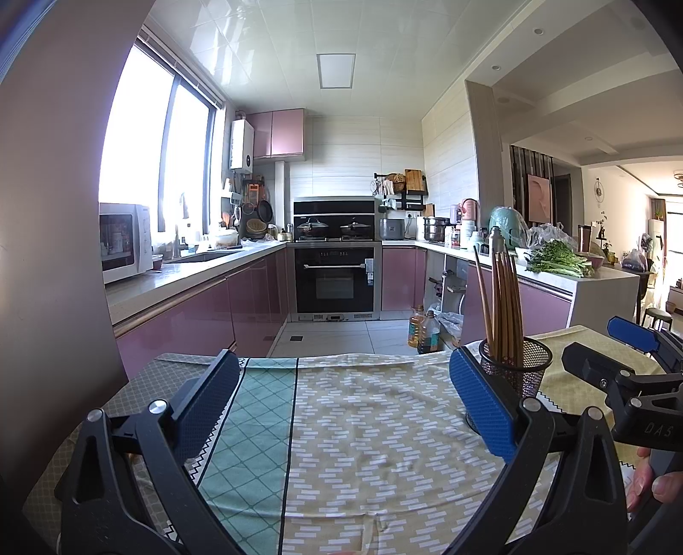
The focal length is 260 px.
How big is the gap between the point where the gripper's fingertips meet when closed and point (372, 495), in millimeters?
159

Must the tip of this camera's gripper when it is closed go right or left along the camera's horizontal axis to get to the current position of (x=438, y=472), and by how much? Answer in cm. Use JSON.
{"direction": "right", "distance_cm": 8.9}

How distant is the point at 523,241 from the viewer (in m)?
1.480

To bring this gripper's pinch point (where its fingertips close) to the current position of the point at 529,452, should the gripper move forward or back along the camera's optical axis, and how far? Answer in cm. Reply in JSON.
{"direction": "back", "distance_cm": 8.7}

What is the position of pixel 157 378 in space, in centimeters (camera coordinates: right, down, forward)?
(-29.1, 15.9, 31.1)

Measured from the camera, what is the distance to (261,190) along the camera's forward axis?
2.700 meters

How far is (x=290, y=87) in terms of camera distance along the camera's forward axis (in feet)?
6.326

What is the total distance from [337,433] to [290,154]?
273.0 centimetres

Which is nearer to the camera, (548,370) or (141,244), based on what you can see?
(548,370)

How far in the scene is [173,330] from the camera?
24.84 inches

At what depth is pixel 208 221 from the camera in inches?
84.10

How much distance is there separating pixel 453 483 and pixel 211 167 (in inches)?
101.17

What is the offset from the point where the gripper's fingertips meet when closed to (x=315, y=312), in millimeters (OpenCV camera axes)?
(-277, 315, 2400)

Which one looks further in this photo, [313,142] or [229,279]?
[313,142]

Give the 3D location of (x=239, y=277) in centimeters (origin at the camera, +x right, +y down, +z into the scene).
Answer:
(-51.9, 0.7, 124.1)

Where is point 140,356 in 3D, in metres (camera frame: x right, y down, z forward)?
(-0.475, 0.187, 0.458)

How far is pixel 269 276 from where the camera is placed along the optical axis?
6.173ft

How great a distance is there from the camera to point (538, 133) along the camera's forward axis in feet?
7.663

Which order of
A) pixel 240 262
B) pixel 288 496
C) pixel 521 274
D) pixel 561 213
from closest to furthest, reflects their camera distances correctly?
pixel 288 496 → pixel 521 274 → pixel 240 262 → pixel 561 213

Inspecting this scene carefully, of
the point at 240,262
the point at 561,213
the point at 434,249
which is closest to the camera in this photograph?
the point at 240,262

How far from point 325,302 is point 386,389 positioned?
2.204 metres

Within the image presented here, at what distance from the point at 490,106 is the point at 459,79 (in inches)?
13.88

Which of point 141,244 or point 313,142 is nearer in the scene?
point 141,244

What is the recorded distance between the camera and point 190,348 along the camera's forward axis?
0.711m

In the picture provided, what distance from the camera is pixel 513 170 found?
291.1cm

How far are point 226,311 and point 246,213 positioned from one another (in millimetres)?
1823

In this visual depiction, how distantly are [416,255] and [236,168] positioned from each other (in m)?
1.925
